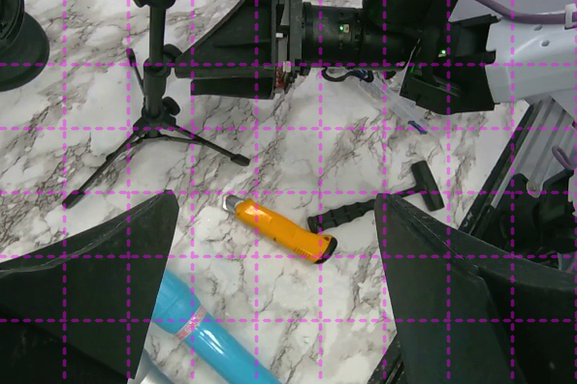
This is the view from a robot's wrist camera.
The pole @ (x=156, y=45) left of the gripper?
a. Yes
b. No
a. Yes
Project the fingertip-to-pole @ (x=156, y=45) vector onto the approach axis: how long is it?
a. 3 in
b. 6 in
b. 6 in
